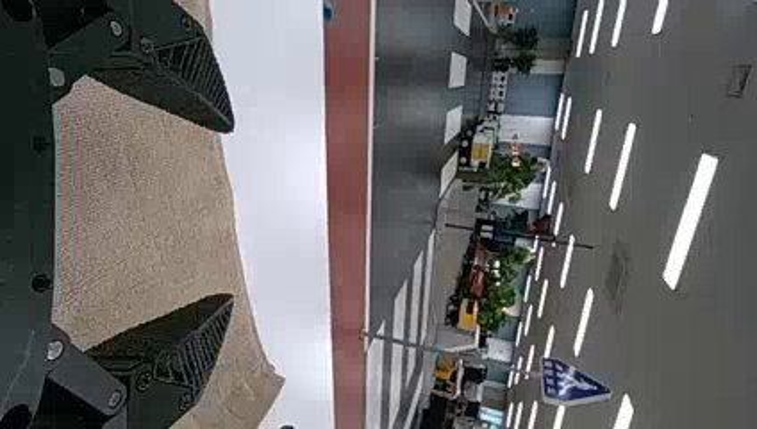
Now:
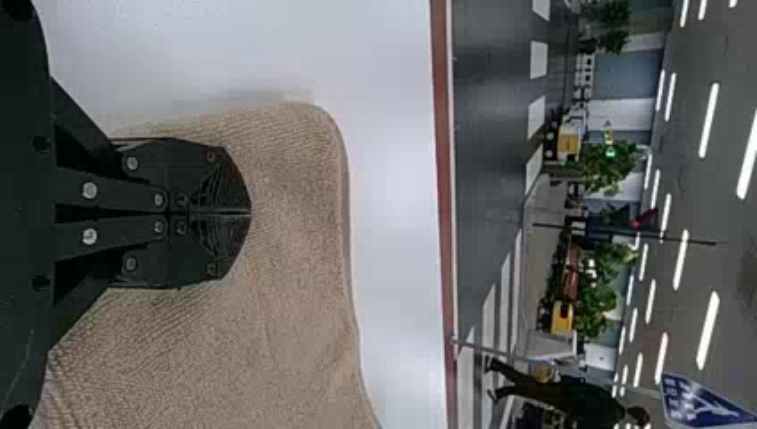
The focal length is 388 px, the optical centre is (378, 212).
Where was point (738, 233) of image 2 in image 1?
[609, 239]
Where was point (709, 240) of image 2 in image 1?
[589, 244]
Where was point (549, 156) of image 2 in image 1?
[463, 162]
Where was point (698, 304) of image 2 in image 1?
[578, 300]
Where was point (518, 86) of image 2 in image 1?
[438, 94]
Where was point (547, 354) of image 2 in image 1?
[452, 347]
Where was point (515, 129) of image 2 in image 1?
[433, 134]
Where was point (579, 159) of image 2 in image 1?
[489, 167]
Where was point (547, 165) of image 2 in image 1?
[461, 170]
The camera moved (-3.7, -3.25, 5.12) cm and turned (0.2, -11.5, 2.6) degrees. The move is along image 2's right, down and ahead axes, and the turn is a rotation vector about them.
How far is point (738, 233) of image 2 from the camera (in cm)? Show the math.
Match in image 1: (609, 239)
Lens distortion: small
Corrected for the turn = (609, 239) rotated by (-0.2, 11.5, -2.6) degrees = (732, 231)
Shift in x = 732 - 738 = -6 px, too small to triangulate
Depth by eye ≈ 497.7 cm
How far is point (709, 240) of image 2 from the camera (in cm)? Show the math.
Match in image 1: (589, 244)
Lens distortion: small
Corrected for the turn = (589, 244) rotated by (-0.2, 11.5, -2.6) degrees = (706, 237)
Shift in x = 706 - 709 = -3 px, too small to triangulate
Depth by eye ≈ 596.3 cm
